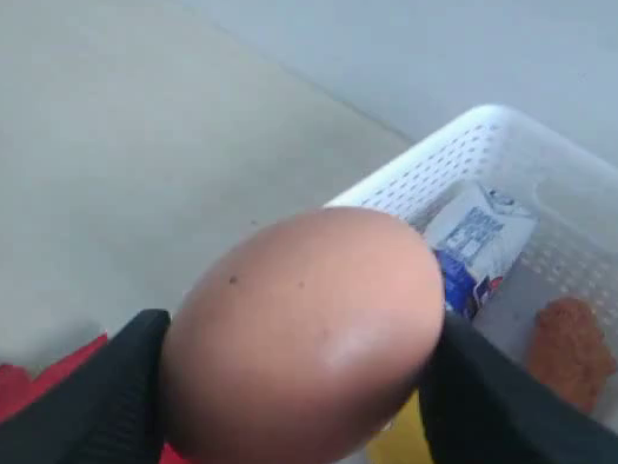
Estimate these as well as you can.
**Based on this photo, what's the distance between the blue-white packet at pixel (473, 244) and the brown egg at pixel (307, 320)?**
23 cm

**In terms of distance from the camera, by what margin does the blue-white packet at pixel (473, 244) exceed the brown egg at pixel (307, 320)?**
21 cm

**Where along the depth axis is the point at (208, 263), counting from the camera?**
35 cm

